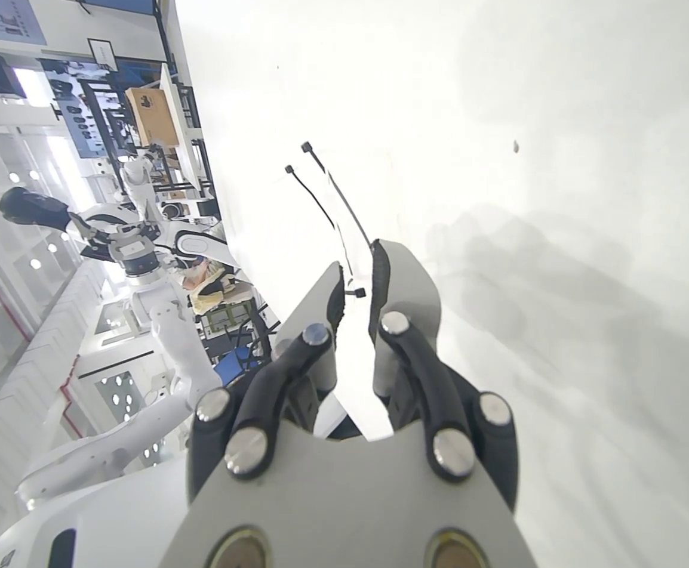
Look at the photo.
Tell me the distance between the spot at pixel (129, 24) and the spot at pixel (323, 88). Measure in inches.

About 227.1 in

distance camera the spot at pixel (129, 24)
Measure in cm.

About 372.7 cm

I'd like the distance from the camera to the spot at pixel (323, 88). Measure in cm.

About 18.1 cm

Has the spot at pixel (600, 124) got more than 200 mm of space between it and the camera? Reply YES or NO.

NO

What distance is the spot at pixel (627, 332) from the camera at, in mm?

About 74 mm

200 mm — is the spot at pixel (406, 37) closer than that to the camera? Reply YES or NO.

YES

